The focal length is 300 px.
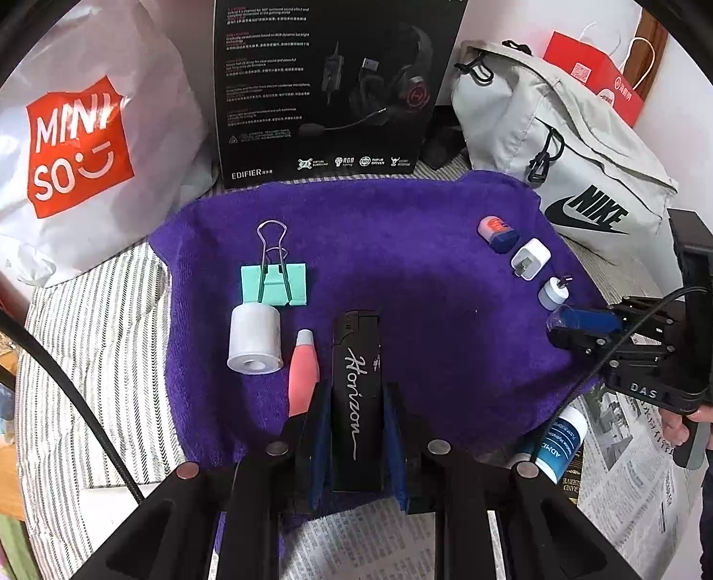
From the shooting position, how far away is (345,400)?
0.11 metres

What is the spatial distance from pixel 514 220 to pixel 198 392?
1.027 ft

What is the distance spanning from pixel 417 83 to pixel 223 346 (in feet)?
0.90

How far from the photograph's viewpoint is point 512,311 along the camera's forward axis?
0.700 feet

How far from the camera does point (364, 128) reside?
0.834 feet

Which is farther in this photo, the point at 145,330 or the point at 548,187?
the point at 548,187

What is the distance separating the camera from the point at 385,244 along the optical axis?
23.2cm

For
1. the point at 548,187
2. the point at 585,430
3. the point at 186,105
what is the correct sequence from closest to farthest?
the point at 585,430 → the point at 186,105 → the point at 548,187

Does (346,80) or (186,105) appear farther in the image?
(346,80)

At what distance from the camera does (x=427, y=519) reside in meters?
0.12

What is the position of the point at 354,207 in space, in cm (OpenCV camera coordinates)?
(-0.2, -6.7, 23.2)

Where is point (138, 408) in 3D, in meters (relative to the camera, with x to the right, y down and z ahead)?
(-0.134, 0.069, 0.132)

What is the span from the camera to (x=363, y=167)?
293mm

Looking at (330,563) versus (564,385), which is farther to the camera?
(564,385)

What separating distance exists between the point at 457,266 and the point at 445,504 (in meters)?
0.20

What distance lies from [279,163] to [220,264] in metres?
0.12

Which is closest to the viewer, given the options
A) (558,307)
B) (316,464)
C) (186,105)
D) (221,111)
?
(316,464)

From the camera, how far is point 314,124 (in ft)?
0.77

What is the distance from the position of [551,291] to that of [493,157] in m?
0.17

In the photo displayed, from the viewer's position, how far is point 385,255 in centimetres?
22.5

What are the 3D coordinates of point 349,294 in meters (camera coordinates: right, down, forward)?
(-0.005, 0.003, 0.198)

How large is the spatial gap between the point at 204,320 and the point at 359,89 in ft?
0.74

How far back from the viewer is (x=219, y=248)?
0.625 feet
